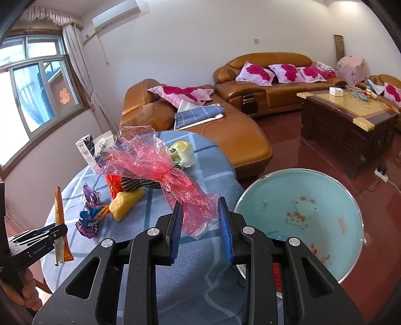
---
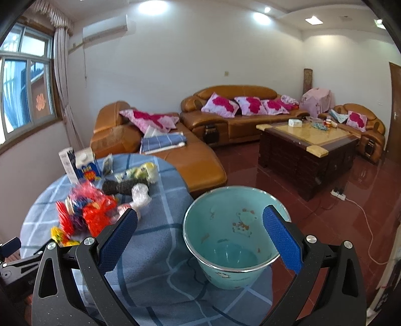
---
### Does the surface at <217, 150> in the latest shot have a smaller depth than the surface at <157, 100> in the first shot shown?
Nope

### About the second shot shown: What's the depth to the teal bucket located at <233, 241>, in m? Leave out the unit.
0.440

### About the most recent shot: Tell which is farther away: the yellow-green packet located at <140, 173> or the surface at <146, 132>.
surface at <146, 132>

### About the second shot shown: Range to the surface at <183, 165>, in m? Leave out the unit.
0.983

